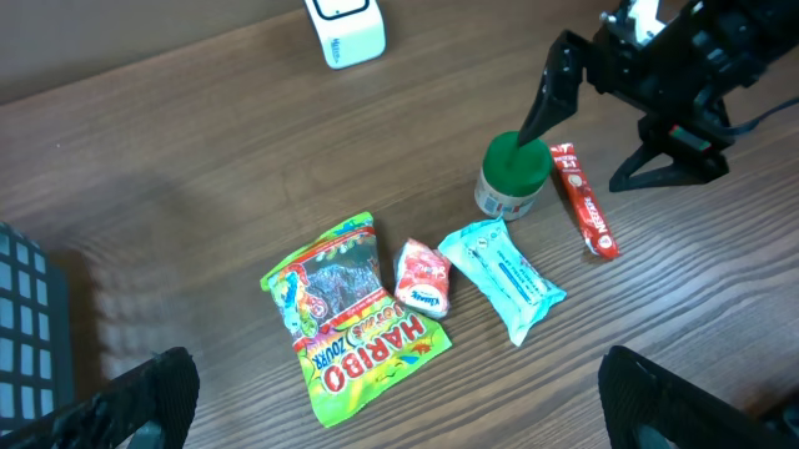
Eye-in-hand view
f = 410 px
Input: Do you know how far the fingertips are from the pale blue-white packet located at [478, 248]? Roughly is fine.
Output: 326 mm
